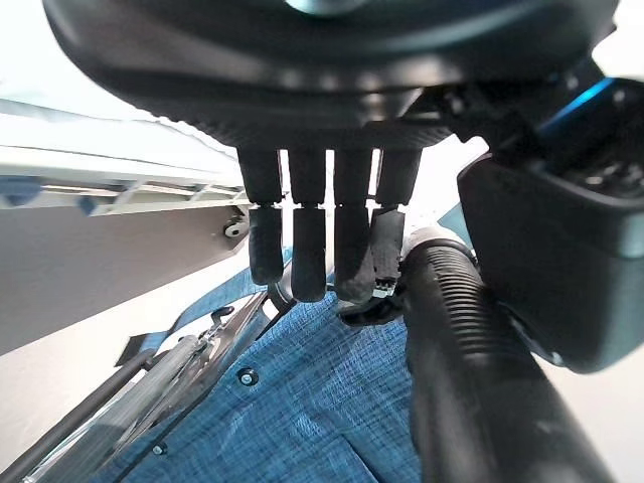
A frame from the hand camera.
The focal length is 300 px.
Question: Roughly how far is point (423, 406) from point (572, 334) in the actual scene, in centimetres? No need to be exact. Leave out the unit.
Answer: 3

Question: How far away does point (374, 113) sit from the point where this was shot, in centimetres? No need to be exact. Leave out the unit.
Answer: 6

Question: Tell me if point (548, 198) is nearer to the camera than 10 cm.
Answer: yep

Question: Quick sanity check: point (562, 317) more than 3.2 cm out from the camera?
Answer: yep

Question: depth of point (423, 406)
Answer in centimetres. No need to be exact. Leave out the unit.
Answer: 6

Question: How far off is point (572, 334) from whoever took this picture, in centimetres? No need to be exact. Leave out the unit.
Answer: 6

